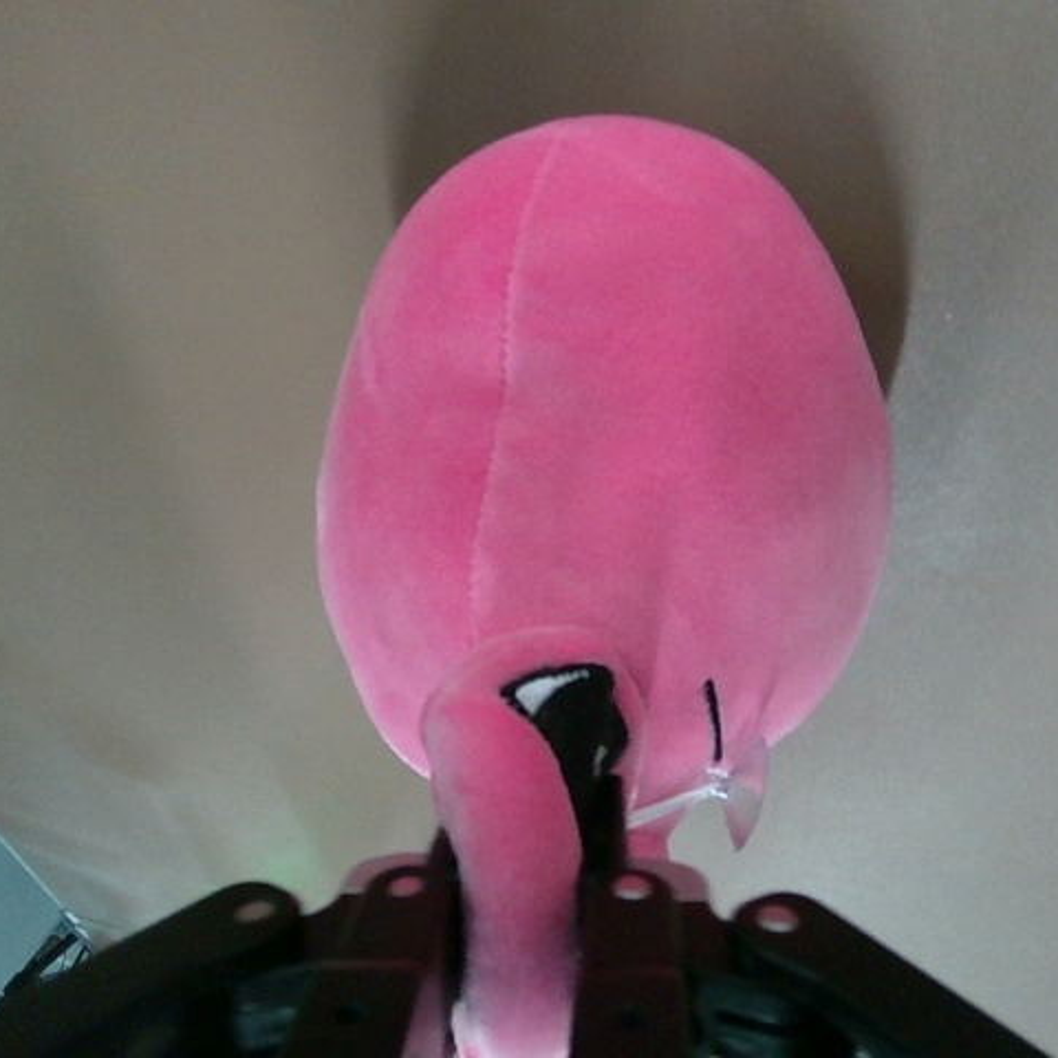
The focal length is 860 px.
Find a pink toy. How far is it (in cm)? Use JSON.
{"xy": [602, 494], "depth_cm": 14.9}
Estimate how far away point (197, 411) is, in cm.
34.5
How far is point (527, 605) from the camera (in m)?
0.145
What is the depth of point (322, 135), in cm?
24.6
